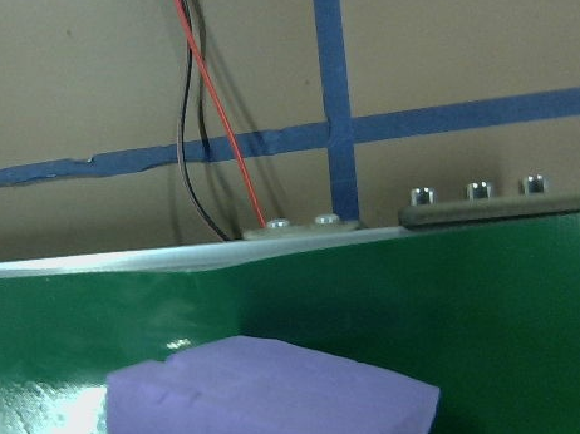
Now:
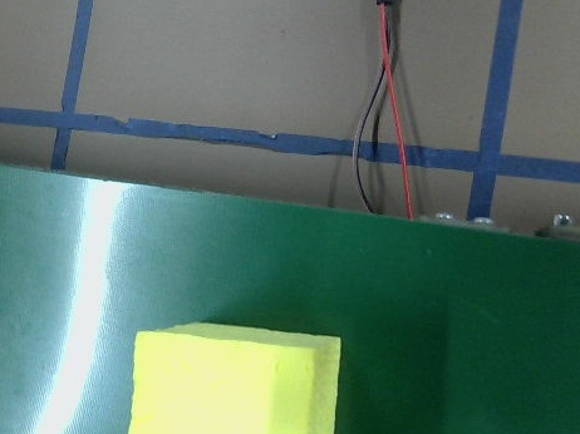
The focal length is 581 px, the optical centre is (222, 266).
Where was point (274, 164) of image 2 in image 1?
[98, 194]
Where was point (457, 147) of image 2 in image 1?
[300, 122]
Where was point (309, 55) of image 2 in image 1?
[105, 53]
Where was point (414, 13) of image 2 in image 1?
out of view
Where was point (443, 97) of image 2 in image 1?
[269, 65]
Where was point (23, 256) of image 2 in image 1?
out of view
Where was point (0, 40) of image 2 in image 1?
out of view
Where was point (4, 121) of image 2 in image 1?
out of view
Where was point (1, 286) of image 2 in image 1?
out of view
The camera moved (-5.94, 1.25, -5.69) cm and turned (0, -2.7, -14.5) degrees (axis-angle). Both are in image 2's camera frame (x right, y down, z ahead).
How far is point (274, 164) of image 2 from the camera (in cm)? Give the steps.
Same point in image 1: (98, 194)
Lens distortion: small
Without the rotation = (98, 194) rotated by (0, 2.7, 14.5) degrees = (148, 169)
Disparity in x = 148 − 274 = -126 px
Pixels from centre = 148 − 222 = -74 px
Depth = (focal length × move right − pixels from centre × move ahead) / disparity = (581 × (-5.94) − (-74) × (-5.69)) / (-126) = (-3451.14 − 421.06) / (-126) = -3872.2 / (-126) = 30.7 cm
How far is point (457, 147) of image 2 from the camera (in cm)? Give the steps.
Same point in image 1: (300, 122)
Lens distortion: small
Without the rotation = (300, 122) rotated by (0, 2.7, 14.5) degrees = (362, 149)
Disparity in x = 362 − 457 = -95 px
Pixels from centre = 362 − 222 = 140 px
Depth = (focal length × move right − pixels from centre × move ahead) / disparity = (581 × (-5.94) − 140 × (-5.69)) / (-95) = (-3451.14 − (-796.6)) / (-95) = -2654.54 / (-95) = 27.9 cm
